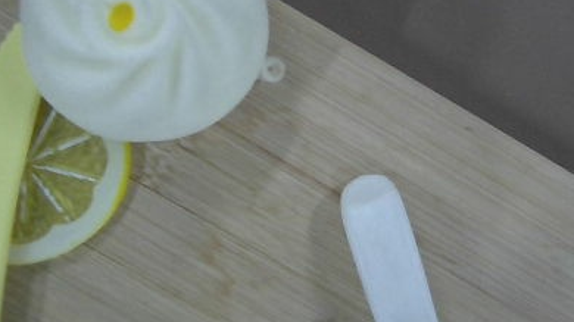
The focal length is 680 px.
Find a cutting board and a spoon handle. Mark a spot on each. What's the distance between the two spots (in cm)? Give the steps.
Cutting board: at (214, 312), depth ≈ 19.1 cm
Spoon handle: at (377, 224), depth ≈ 18.0 cm
Offset in the image plane ≈ 5.3 cm
Depth offset = 19.1 − 18.0 = 1.1 cm
Distance = √(offset in the image plane² + depth offset²) = √(5.3² + 1.1²) = 5.4 cm
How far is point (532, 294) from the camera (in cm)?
19.5
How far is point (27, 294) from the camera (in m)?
0.188
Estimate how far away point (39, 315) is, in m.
0.188
